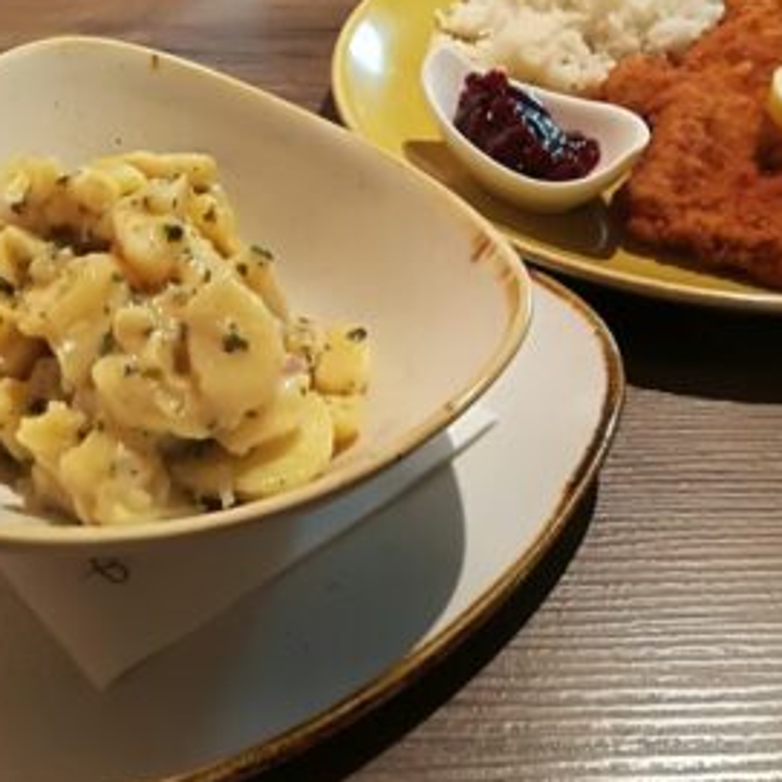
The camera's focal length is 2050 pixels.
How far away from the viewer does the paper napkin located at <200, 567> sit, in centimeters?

Approx. 53.3 cm.

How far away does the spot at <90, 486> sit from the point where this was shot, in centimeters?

Approx. 50.5 cm.

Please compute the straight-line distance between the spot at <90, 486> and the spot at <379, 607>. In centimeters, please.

Approx. 8.2 cm.

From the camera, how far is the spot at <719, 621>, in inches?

Approx. 21.8 in.

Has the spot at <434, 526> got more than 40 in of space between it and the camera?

No.

